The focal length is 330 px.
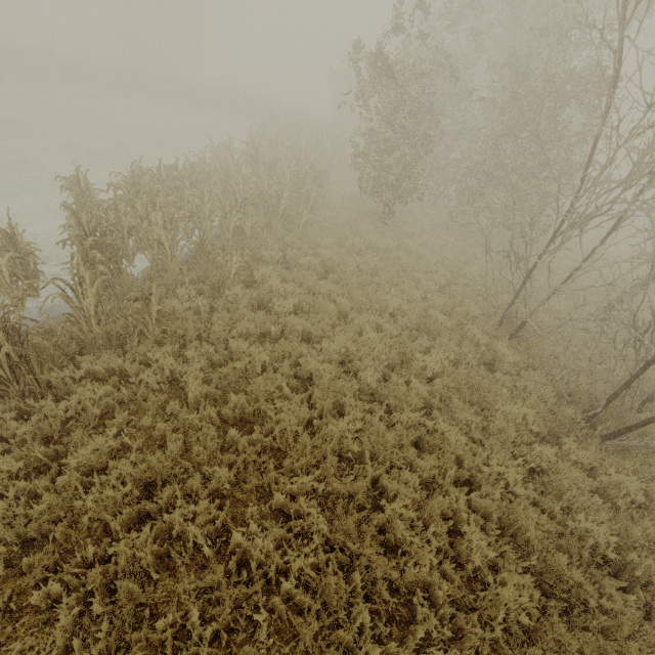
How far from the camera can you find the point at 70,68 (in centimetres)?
2648

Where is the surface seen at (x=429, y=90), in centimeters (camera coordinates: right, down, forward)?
(369, -858, 1186)

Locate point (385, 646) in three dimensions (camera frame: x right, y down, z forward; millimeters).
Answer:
(587, 3234, 3322)

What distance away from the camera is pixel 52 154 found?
591 inches

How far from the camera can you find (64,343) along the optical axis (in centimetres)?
543

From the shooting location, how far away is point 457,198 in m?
13.5

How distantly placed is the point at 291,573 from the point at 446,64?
1711 cm

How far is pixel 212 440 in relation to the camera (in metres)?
4.98

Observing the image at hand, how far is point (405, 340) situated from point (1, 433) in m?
6.88

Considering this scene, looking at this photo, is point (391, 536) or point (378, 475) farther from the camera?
point (378, 475)

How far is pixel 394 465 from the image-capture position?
5.14m

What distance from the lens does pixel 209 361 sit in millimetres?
6277

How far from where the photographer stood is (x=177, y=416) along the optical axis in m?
5.26

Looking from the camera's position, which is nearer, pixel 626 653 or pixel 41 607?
pixel 41 607

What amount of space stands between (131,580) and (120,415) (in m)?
2.23

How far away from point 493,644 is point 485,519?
4.69ft

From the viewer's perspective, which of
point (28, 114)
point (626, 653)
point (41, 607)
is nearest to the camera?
point (41, 607)

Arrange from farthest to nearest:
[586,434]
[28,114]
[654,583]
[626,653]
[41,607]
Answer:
1. [28,114]
2. [586,434]
3. [654,583]
4. [626,653]
5. [41,607]

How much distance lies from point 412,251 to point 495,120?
576 cm

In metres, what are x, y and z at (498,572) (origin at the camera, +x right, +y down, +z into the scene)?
(2.10, 3.00, 4.01)

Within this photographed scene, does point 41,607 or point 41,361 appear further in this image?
point 41,361

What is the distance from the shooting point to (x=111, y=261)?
6684 millimetres
